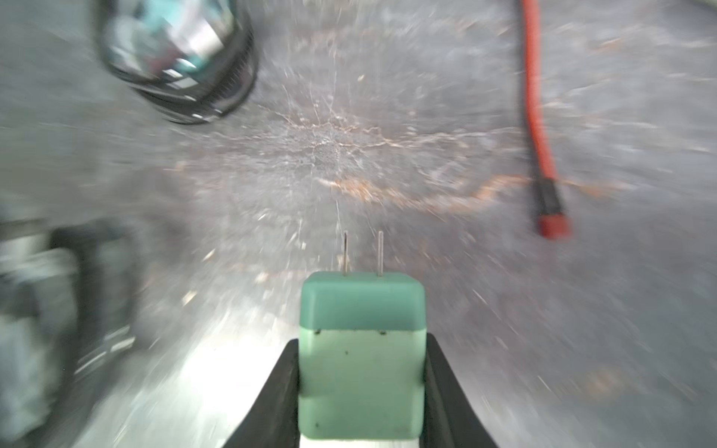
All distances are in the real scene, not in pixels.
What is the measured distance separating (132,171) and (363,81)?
0.151 meters

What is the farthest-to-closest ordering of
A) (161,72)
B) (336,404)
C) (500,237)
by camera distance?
(500,237) → (161,72) → (336,404)

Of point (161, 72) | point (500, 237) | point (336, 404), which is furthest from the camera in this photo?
point (500, 237)

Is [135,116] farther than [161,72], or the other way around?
[135,116]

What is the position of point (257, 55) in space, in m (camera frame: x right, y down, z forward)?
(-0.061, -0.096, 0.160)

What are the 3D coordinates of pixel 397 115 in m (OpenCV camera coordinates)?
(0.028, -0.058, 0.154)

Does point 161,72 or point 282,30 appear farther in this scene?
point 282,30

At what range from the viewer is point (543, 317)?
140 millimetres

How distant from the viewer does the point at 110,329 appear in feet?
0.467

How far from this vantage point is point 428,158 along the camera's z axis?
0.151 m

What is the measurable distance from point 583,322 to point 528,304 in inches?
1.23

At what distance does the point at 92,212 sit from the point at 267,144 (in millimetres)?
111

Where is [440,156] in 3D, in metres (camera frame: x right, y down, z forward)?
(0.053, -0.034, 0.151)

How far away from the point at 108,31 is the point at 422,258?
8.01 inches

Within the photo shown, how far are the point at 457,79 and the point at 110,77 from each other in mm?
221

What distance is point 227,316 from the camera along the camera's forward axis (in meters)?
0.142

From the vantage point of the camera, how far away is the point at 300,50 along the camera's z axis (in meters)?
0.160

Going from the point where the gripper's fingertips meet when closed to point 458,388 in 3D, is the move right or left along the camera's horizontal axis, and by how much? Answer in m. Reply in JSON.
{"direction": "right", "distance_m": 0.031}

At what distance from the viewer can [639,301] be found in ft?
0.460

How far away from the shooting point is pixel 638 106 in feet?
0.501

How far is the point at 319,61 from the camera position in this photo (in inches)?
6.24

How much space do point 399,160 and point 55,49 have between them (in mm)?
233

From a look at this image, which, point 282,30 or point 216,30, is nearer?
point 216,30

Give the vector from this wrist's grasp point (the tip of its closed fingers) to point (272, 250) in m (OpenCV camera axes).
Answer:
(-0.047, -0.033, 0.051)

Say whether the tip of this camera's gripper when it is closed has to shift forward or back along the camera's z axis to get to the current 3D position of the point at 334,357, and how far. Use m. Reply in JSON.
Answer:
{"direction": "back", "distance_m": 0.017}

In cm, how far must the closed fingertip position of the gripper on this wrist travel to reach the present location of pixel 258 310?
7.2

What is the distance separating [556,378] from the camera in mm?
136
